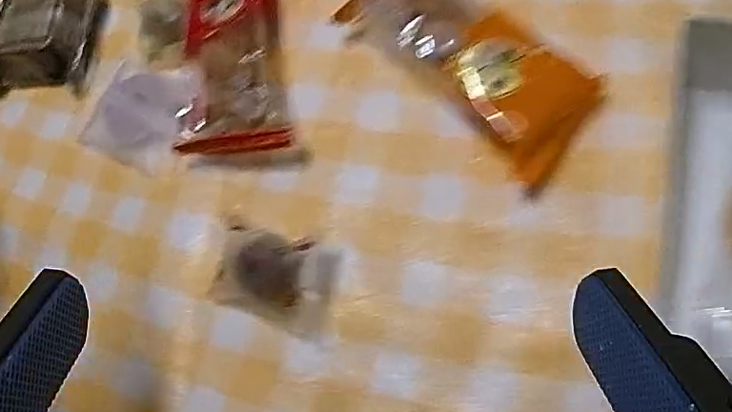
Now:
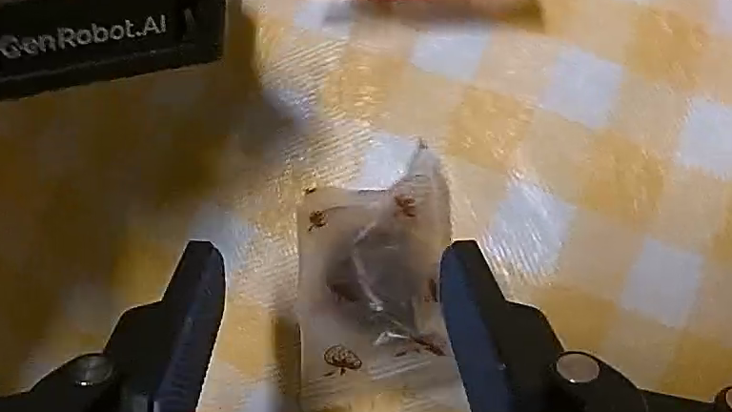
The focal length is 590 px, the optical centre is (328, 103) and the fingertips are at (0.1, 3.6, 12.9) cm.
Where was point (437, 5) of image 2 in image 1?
[254, 155]
